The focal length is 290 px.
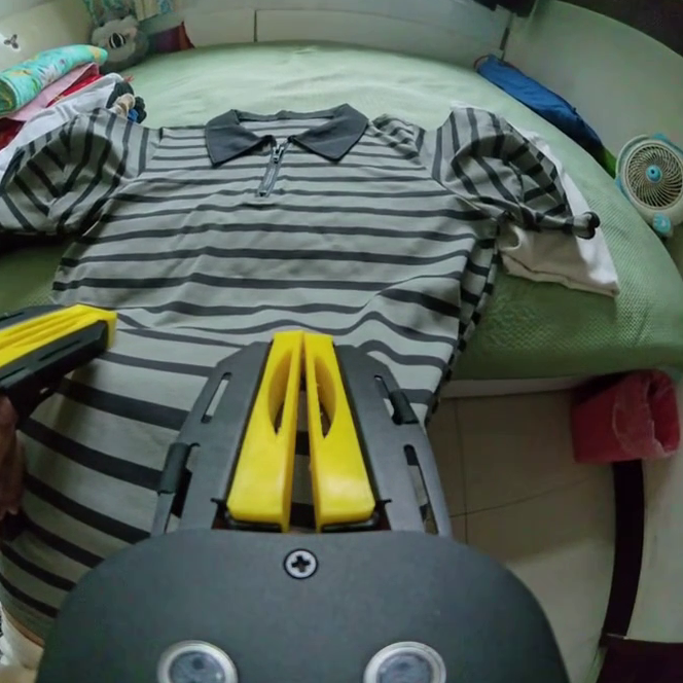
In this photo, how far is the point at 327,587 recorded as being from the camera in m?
0.040

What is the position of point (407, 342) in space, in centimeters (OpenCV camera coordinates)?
(4.8, 0.0, 20.9)

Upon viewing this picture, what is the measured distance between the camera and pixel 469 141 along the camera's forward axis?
0.309 m

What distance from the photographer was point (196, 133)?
0.382m

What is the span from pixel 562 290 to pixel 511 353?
115 millimetres

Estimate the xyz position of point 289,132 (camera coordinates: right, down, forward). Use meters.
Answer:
(-0.073, -0.333, 0.388)

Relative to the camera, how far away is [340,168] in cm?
34.9

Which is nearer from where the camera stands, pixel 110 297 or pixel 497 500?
pixel 110 297

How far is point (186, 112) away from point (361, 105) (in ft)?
1.163

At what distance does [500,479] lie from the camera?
0.654 metres

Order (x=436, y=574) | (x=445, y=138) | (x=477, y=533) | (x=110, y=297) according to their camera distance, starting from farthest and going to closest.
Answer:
(x=477, y=533) > (x=445, y=138) > (x=110, y=297) > (x=436, y=574)

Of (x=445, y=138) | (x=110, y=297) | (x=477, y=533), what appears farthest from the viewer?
(x=477, y=533)

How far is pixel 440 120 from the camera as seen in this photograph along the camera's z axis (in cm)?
47.9

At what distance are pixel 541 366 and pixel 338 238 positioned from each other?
0.300 metres

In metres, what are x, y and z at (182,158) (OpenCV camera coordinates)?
(-0.231, -0.280, 0.345)

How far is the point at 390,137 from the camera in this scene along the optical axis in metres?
0.385

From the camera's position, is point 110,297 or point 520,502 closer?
point 110,297

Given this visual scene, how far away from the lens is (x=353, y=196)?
320 millimetres

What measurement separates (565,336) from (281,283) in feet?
1.162

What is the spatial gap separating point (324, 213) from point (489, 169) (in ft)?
0.705

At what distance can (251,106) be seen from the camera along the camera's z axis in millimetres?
440

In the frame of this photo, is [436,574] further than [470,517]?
No

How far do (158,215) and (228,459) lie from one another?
0.350 meters
